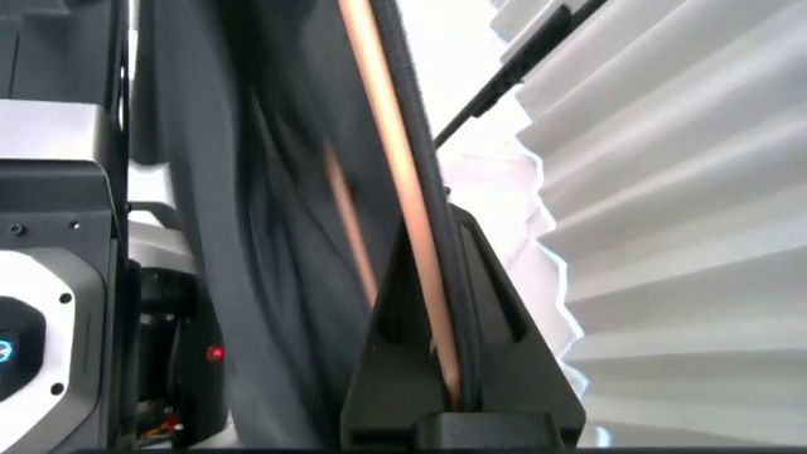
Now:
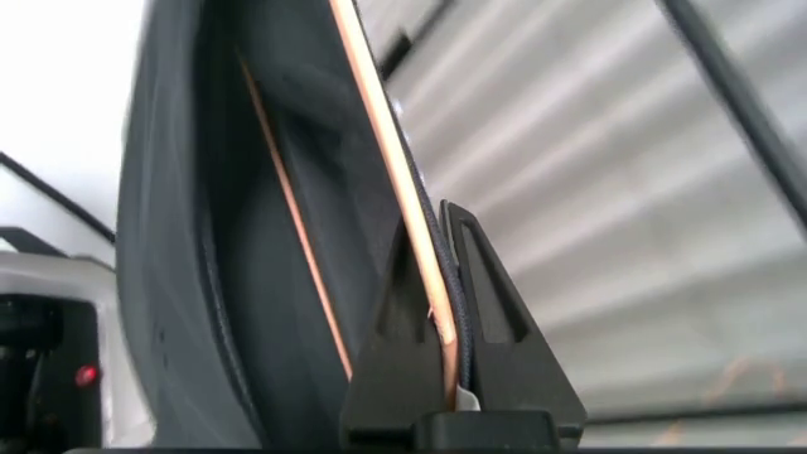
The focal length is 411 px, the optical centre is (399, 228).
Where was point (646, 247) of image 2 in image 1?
out of view
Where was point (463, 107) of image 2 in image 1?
[606, 86]
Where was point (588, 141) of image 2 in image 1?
[783, 141]
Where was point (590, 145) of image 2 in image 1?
[786, 146]
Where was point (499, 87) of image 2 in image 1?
[659, 64]
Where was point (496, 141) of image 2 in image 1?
[645, 130]
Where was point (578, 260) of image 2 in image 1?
[742, 286]
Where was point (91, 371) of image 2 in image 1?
[219, 351]
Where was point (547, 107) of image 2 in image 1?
[726, 93]
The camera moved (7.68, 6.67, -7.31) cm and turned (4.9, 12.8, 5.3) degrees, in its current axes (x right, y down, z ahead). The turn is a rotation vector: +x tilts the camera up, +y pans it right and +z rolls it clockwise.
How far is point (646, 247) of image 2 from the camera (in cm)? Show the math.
In image 1: out of view, so can't triangulate
Depth by eye ~ 100.4 cm
